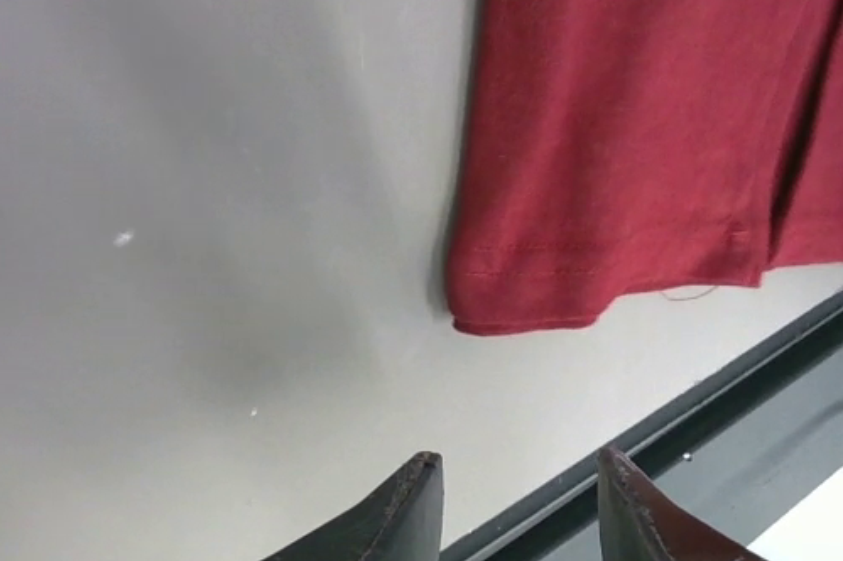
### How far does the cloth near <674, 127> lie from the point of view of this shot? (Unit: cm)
19.0

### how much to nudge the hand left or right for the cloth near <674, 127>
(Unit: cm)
4.5 to the right

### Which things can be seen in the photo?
A red piece of fabric on a pale grey surface, a dark edge strip, and two dark gripper fingers are in view.

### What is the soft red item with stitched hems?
A piece of fabric, possibly a garment

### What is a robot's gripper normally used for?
It is used for grasping and holding objects.

